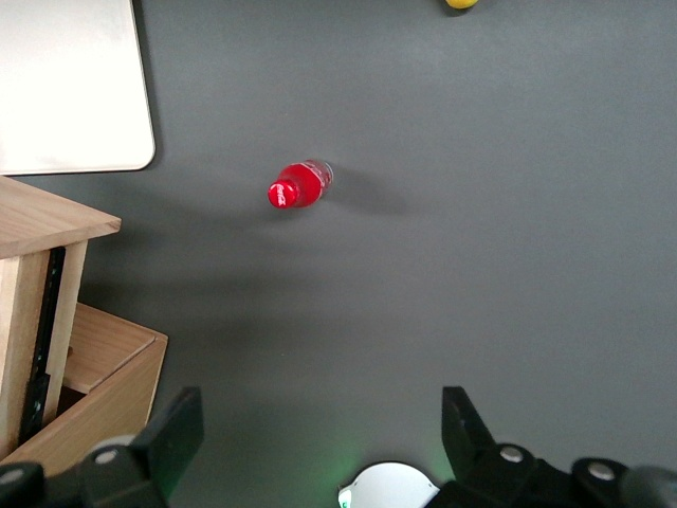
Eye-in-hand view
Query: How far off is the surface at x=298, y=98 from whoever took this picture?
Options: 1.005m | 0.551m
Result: 0.551m
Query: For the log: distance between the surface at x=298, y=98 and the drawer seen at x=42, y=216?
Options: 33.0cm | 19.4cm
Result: 33.0cm
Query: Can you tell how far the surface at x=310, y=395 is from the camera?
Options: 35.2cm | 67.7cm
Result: 67.7cm
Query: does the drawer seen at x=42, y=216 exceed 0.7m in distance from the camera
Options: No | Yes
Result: No
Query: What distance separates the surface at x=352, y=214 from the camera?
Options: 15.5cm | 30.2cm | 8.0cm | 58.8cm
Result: 58.8cm
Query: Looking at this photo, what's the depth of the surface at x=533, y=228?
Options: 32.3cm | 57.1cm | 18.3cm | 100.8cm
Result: 57.1cm
